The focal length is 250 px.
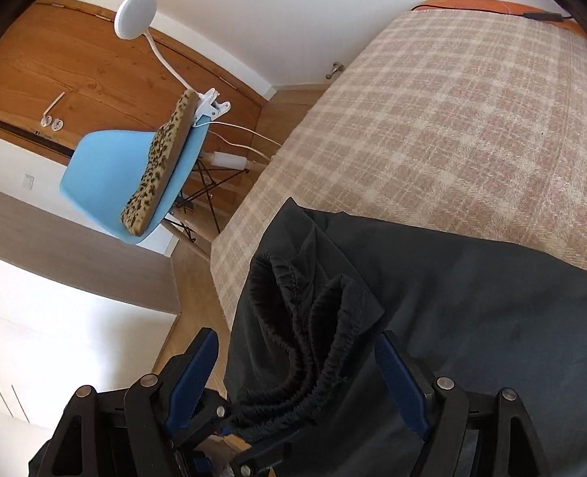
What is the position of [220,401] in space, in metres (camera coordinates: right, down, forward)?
(-0.049, 0.106, 0.133)

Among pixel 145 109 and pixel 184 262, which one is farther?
pixel 184 262

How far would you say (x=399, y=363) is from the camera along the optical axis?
76mm

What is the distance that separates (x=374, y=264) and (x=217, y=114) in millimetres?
556

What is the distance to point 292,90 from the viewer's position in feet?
4.012

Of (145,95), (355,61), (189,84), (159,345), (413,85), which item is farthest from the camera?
(159,345)

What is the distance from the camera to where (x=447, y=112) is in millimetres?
159

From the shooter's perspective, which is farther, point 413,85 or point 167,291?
point 167,291

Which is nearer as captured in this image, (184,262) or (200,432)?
(200,432)

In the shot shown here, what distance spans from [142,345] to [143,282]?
0.380 meters

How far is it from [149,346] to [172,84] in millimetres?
1435

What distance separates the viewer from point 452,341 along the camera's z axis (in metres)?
0.100

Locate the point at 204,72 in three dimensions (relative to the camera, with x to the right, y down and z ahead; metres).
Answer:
(-0.490, -0.939, 1.092)

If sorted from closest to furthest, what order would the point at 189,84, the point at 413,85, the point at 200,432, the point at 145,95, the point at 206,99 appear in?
the point at 200,432, the point at 413,85, the point at 206,99, the point at 145,95, the point at 189,84

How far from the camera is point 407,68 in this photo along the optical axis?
0.209m

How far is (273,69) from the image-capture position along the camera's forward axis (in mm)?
1097

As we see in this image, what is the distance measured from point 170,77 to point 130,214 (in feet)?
2.691

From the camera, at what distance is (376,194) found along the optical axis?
185 millimetres

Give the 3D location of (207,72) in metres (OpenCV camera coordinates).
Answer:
(-0.473, -0.945, 1.105)

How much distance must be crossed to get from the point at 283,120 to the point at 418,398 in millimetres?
1266

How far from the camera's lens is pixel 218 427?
0.117m

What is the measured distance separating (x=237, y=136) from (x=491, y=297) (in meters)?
1.359

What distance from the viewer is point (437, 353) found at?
0.338 feet
